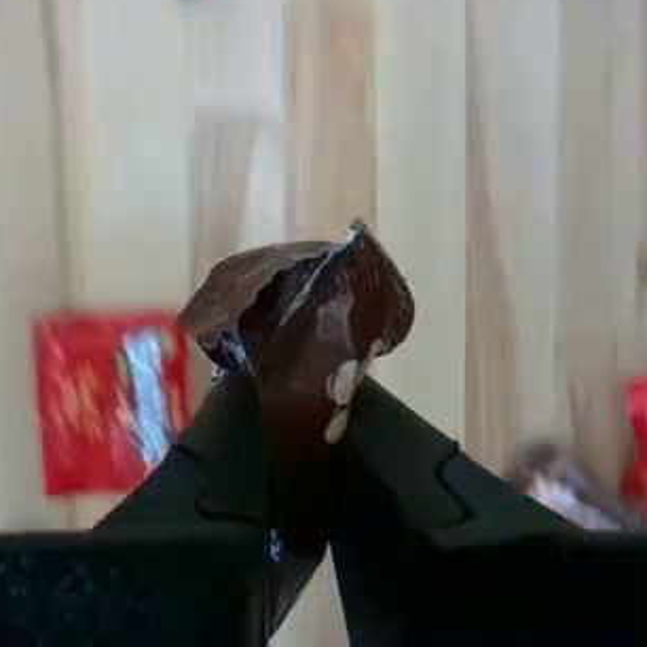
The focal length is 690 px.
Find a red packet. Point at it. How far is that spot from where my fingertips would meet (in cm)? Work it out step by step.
Where the fingertips would meet: pixel (298, 392), depth: about 11.0 cm
Red packet: pixel (113, 407), depth: about 30.2 cm
Forward = object depth - fingertip depth = 30.2 - 11.0 = 19.2 cm
Right of the fingertips: about -6.4 cm
Down from the fingertips: about 4.0 cm
Total distance = sqrt(forward^2 + right^2 + down^2) = sqrt(19.2^2 + (-6.4)^2 + 4.0^2) = 20.6 cm
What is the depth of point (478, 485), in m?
0.067
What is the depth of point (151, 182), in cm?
30.3
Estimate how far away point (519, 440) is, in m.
0.334
